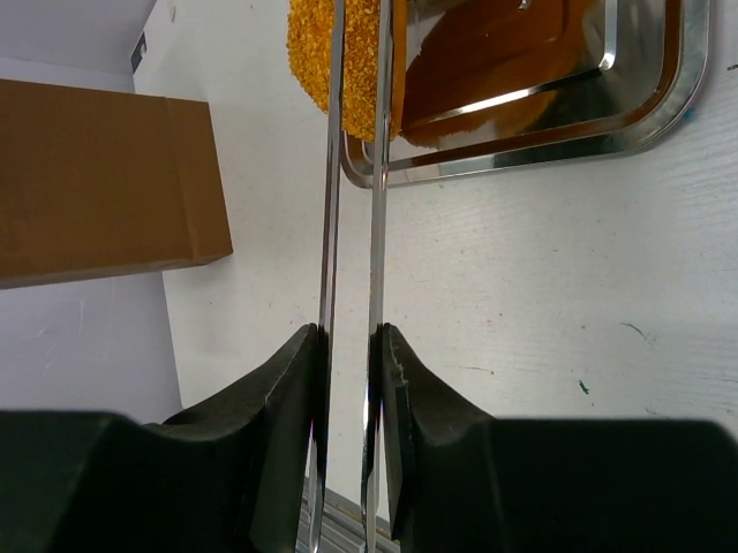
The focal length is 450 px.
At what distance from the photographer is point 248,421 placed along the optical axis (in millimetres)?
69

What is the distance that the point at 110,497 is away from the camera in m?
0.036

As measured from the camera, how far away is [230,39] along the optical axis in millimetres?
534

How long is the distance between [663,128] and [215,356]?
668mm

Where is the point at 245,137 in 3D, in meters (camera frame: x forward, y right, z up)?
(0.537, -0.148, 0.174)

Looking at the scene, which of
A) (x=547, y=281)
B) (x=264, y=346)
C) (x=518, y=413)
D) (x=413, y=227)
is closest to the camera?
(x=547, y=281)

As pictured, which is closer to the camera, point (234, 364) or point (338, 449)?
point (338, 449)

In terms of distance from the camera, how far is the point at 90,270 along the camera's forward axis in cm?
50.1

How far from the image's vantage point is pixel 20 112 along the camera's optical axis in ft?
1.533

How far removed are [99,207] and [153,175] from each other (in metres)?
0.075

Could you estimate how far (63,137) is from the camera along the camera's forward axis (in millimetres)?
490

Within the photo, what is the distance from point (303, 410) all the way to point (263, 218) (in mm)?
440

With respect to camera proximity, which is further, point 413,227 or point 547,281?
point 413,227

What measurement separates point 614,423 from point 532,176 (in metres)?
0.251

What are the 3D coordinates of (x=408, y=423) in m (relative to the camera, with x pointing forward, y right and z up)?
(0.072, 0.006, -0.022)

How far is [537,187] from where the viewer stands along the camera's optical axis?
26.0cm

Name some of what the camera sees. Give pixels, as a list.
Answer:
- oval loaf [310,59]

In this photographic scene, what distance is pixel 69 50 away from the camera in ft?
2.674
